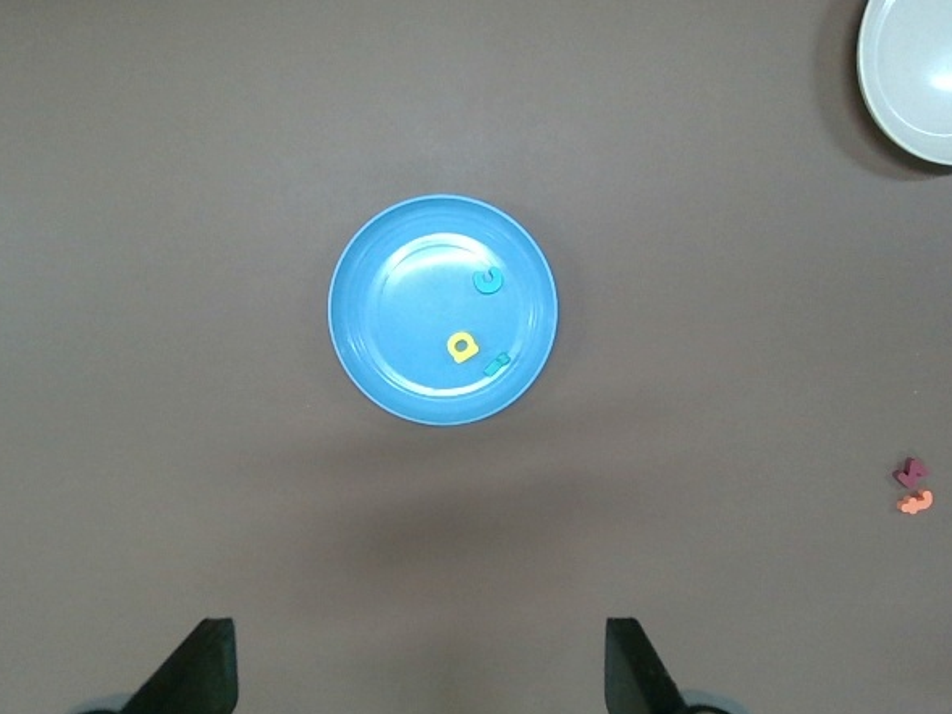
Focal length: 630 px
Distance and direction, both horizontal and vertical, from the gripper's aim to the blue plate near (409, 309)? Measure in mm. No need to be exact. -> The horizontal and vertical correction to target the blue plate is 37 mm to the left and 103 mm up.
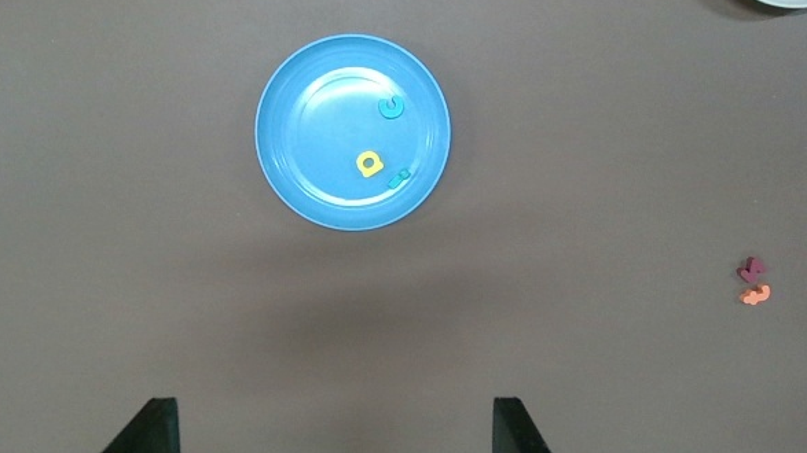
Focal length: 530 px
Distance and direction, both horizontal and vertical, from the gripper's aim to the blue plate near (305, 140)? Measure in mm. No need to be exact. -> The horizontal and vertical correction to target the blue plate is 59 mm to the left and 97 mm up.
